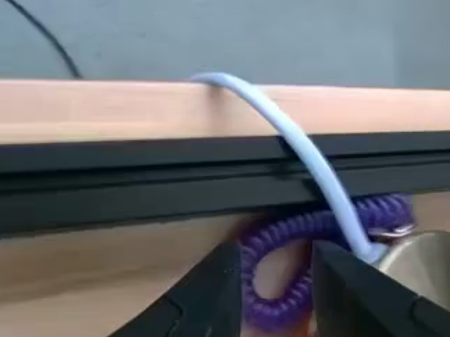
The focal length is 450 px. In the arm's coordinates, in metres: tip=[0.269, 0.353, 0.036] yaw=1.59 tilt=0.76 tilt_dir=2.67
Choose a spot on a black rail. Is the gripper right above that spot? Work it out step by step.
Black rail: pixel (70, 161)
Where the gripper would land: (235, 275)
Gap right in the picture: about -0.051 m
Gap up in the picture: about 0.022 m
Picture right, in the arm's axes = (cos(yaw), sin(yaw)) = (cos(1.59), sin(1.59)) = (-0.019, 1.000)
Picture up, in the arm's axes = (-sin(yaw), cos(yaw)) = (-1.000, -0.019)
Move = gap right * picture right + gap up * picture up = -0.051 * (-0.019, 1.000) + 0.022 * (-1.000, -0.019) = (-0.021, -0.051) m
New position = tip + move = (0.269, 0.353) + (-0.021, -0.051) = (0.248, 0.302) m
Length of the move = sqrt((-0.021)^2 + (-0.051)^2) = 0.055 m
Lined up (within 0.02 m)? 0.055 >= 0.02, so no
